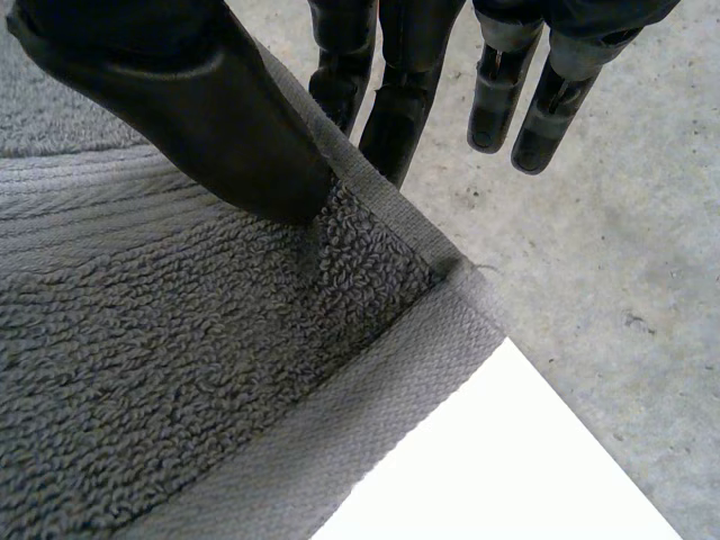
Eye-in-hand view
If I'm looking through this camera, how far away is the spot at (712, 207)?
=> 397 millimetres
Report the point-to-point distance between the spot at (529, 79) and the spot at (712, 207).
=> 210 millimetres
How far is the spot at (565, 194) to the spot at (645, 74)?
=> 128 millimetres
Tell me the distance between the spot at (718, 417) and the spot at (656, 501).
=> 101 millimetres
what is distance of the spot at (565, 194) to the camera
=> 450 millimetres
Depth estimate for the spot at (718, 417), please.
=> 404 millimetres
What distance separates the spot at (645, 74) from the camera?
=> 414 millimetres
